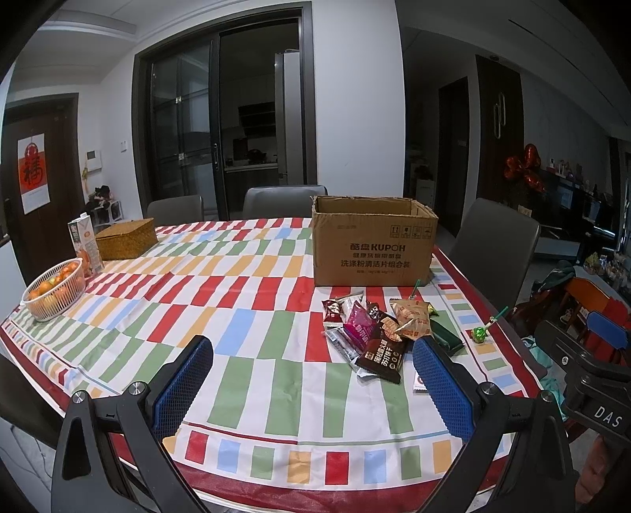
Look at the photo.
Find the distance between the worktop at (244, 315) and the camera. 39.9 cm.
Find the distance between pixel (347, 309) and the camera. 37.4 cm.
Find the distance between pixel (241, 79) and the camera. 279.6 cm.
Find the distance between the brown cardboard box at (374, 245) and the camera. 42.0 cm.
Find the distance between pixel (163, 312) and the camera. 40.1 cm.
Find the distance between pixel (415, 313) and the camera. 30.9 cm.
